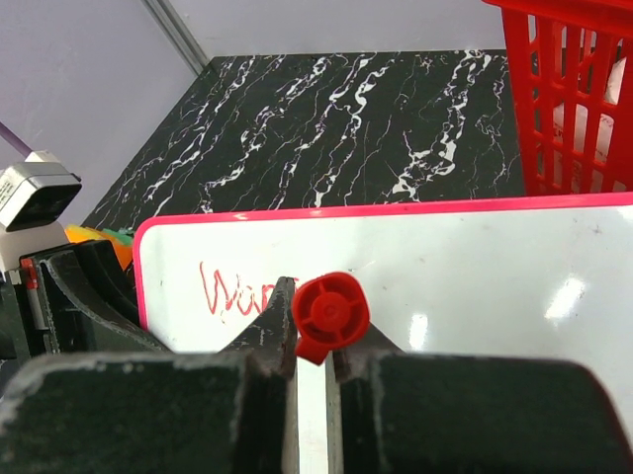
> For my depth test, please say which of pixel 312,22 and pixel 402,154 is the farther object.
pixel 312,22
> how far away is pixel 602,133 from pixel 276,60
about 567 mm
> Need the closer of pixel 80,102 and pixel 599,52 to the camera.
pixel 599,52
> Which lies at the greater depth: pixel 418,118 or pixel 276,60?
pixel 276,60
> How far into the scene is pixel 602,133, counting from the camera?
about 241 mm
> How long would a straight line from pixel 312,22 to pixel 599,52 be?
about 506 mm
